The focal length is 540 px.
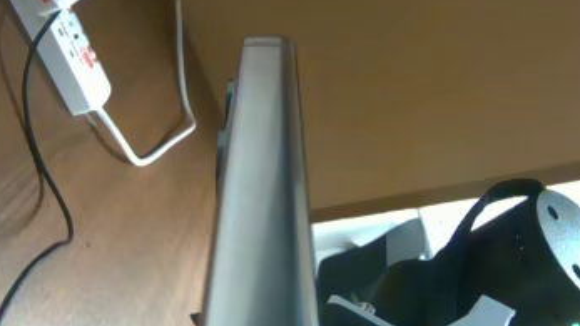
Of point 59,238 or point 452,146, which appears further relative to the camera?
point 452,146

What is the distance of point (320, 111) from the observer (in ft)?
3.062

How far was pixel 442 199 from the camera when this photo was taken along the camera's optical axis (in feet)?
3.163

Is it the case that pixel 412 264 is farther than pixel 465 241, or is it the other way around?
pixel 412 264

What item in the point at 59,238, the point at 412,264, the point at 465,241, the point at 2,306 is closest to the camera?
the point at 465,241

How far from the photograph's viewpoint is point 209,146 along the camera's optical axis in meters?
0.880

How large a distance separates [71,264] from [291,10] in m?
0.545

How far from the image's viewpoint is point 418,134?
92.5 centimetres

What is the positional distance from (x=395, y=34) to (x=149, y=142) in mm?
422

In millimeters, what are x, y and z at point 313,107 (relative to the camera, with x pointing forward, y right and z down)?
(931, 39, -94)

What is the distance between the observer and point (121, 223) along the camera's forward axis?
576 mm

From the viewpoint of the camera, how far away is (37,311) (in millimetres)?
427

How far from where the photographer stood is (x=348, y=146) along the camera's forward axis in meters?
0.955

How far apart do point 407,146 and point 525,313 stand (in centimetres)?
73.0

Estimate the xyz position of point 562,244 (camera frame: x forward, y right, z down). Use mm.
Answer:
(217, 107, 32)

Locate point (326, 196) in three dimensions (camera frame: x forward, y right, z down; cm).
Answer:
(100.8, 6.7, 6.2)

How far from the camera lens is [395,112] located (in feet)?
2.994

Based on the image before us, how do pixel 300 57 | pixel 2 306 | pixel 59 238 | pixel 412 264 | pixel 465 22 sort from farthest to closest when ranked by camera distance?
pixel 300 57 → pixel 465 22 → pixel 59 238 → pixel 2 306 → pixel 412 264

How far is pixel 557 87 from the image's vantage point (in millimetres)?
852

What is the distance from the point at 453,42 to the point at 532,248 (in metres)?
0.685

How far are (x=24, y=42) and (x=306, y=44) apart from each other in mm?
482

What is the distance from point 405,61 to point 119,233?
1.738 feet

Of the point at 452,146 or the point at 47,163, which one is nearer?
the point at 47,163
